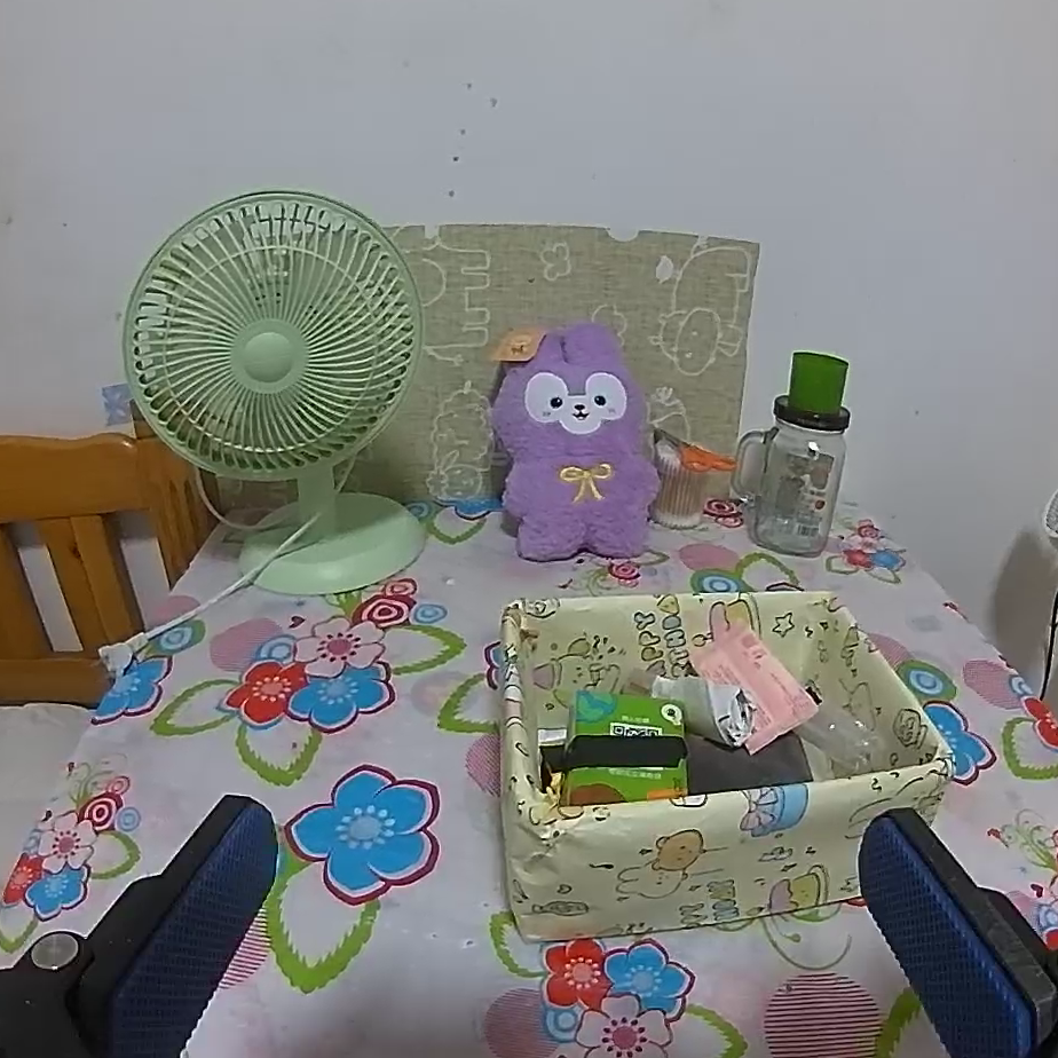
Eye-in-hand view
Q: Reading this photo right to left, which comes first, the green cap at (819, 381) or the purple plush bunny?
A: the green cap
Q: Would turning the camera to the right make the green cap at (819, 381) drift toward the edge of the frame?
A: no
